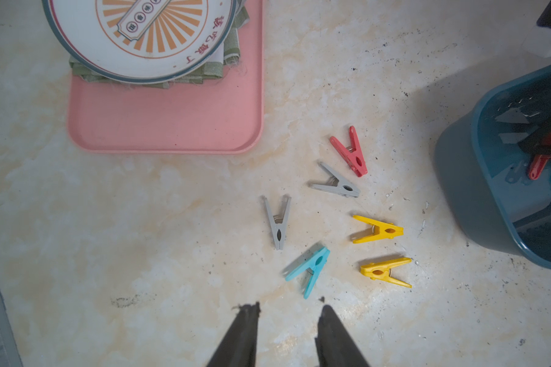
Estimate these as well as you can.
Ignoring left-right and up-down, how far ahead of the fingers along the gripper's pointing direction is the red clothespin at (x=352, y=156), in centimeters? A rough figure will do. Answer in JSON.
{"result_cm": 16}
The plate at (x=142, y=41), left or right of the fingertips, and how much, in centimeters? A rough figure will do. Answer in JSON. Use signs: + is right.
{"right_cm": -16}
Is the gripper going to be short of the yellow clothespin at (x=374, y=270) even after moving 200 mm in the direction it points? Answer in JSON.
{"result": false}
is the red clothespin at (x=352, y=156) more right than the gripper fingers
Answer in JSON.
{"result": true}
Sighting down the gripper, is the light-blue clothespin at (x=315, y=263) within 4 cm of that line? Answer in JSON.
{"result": false}
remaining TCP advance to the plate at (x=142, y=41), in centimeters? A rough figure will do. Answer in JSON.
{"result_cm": 22}
